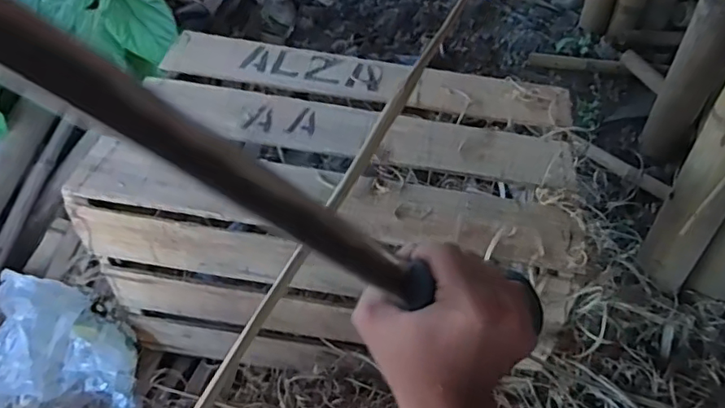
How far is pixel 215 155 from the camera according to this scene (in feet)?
0.91

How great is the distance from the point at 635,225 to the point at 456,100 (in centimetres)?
55.6

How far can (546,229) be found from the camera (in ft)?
2.03

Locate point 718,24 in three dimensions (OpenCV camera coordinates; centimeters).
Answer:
(67.3, -34.0, 100.1)

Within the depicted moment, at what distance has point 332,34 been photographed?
1.54 metres

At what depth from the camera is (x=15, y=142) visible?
41.53 inches

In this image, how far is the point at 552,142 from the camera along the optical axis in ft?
2.36

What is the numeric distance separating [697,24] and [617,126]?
314 millimetres

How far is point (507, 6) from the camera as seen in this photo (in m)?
1.64

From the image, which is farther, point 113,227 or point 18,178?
point 18,178

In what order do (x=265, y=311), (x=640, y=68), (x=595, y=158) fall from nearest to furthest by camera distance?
1. (x=265, y=311)
2. (x=595, y=158)
3. (x=640, y=68)

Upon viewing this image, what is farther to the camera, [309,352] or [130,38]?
[130,38]

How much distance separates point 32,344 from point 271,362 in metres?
0.30

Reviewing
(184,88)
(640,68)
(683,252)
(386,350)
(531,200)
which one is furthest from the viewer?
(640,68)

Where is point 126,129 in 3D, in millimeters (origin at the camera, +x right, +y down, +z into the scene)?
(-107, -34, 258)

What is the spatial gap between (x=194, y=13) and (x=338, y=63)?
860mm

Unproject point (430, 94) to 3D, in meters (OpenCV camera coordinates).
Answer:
(0.098, -0.155, 0.779)

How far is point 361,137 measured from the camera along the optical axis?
71.5 centimetres

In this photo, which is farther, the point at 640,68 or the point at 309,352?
the point at 640,68

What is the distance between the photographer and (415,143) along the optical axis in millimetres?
709

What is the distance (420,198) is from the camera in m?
0.65

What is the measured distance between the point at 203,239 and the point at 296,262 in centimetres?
35.8

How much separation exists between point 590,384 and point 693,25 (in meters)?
0.79
